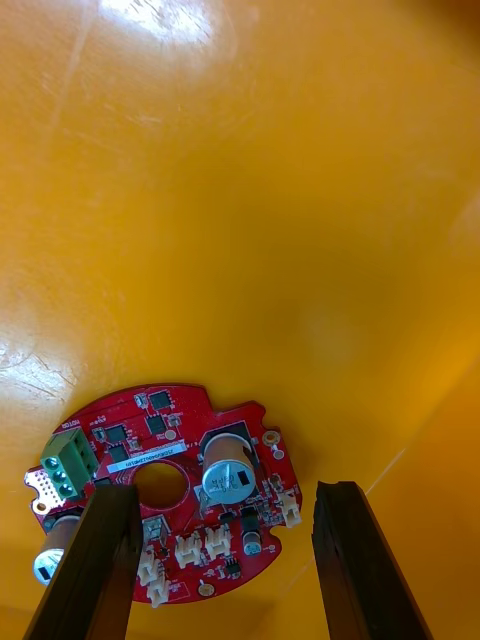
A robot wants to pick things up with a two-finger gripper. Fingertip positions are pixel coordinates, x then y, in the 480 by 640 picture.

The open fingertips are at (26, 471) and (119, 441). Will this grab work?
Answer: Yes

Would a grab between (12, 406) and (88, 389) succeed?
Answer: No

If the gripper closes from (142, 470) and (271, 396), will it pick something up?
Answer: No

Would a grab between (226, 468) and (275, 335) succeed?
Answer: No

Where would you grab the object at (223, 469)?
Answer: [[168, 471], [282, 452]]

